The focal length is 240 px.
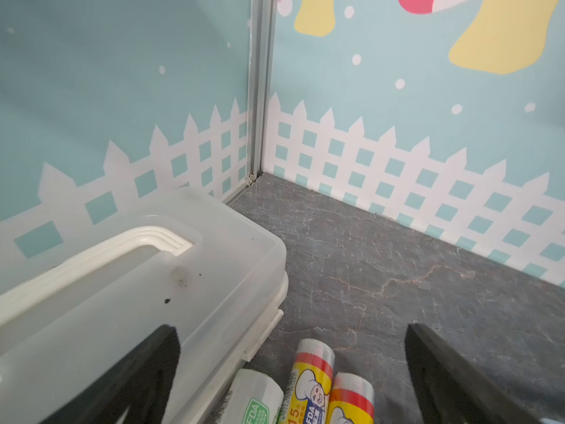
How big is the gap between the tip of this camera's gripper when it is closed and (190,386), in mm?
108

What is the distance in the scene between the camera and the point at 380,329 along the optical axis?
303 millimetres

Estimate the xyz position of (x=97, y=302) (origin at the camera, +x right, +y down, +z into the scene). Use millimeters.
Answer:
(-116, 53, 152)

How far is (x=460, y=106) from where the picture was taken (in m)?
0.368

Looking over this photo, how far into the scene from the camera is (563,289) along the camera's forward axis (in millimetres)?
392

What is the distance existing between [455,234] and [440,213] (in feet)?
0.165

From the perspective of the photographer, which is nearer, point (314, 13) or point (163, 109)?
point (163, 109)

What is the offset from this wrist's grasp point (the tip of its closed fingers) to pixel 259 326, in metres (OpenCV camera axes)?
(-0.023, 0.048, 0.120)

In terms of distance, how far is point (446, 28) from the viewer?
333 mm

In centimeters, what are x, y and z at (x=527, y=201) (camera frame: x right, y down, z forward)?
(41.7, -1.7, 39.3)

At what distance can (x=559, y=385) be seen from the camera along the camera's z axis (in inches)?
10.87

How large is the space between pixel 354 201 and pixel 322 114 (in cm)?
18.9

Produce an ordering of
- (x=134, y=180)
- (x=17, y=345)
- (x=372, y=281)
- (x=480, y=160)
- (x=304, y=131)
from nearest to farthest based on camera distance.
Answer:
(x=17, y=345) → (x=134, y=180) → (x=372, y=281) → (x=480, y=160) → (x=304, y=131)

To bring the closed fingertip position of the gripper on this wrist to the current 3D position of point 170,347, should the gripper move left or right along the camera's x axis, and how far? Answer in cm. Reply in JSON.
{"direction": "left", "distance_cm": 4.6}

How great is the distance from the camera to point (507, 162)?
0.378 meters

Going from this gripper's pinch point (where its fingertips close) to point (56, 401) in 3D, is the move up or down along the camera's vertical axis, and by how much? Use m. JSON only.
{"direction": "down", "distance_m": 0.036}

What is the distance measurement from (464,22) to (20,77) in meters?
0.511

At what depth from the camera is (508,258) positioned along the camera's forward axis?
430 mm

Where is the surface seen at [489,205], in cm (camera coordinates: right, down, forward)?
(37.4, -1.1, 42.0)

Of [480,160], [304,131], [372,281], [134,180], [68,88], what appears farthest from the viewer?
[304,131]

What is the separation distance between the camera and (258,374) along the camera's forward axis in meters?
0.211

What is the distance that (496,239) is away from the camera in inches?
17.32

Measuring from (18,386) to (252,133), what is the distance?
0.477 meters

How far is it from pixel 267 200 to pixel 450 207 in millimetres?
354

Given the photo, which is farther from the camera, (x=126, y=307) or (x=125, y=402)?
(x=126, y=307)

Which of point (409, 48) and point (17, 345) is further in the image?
point (409, 48)

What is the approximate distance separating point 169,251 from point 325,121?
0.384 metres
